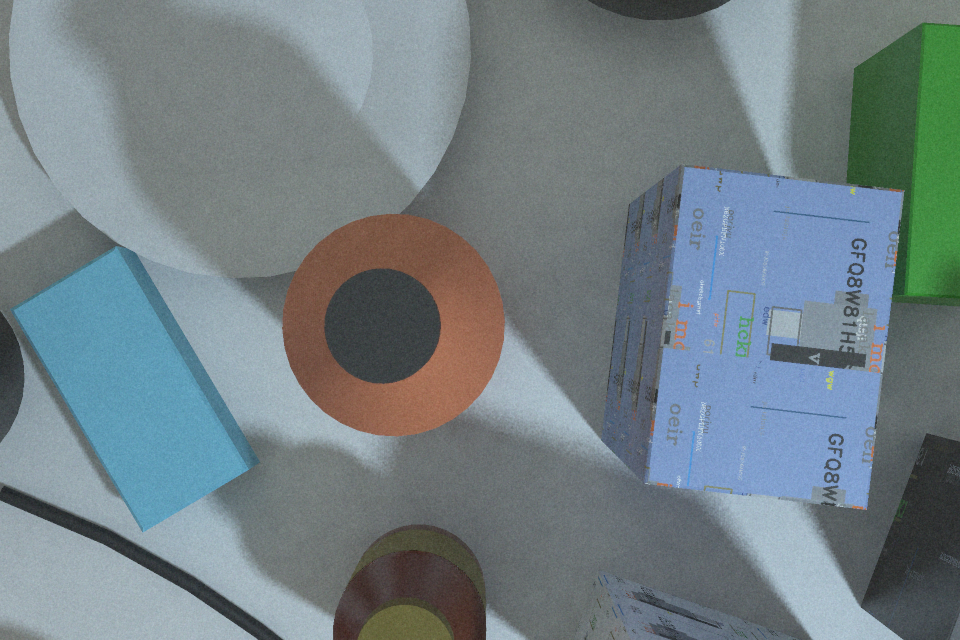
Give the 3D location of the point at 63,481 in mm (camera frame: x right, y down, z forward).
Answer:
(-155, 60, 590)

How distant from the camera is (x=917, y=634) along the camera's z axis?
51.8 centimetres

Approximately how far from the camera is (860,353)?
434 millimetres

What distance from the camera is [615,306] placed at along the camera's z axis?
1.936 feet

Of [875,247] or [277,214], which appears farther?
[277,214]

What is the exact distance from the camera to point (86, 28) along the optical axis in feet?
1.904

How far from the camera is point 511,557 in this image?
59.0 centimetres

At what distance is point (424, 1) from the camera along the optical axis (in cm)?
57.6

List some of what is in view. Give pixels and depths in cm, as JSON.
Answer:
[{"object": "box", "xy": [753, 334], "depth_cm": 43.4}, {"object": "block", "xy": [135, 386], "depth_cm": 55.9}]

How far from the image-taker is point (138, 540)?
1.937 feet

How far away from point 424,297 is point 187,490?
18.5cm

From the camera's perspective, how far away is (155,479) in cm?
55.9

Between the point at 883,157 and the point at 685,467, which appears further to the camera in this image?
the point at 883,157

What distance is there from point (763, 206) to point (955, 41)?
0.364ft

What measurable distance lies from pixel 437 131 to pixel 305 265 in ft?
0.418

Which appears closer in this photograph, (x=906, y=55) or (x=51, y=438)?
(x=906, y=55)

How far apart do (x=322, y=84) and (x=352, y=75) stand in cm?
1.2

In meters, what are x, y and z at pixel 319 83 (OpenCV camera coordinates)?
(-0.059, -0.088, 0.586)
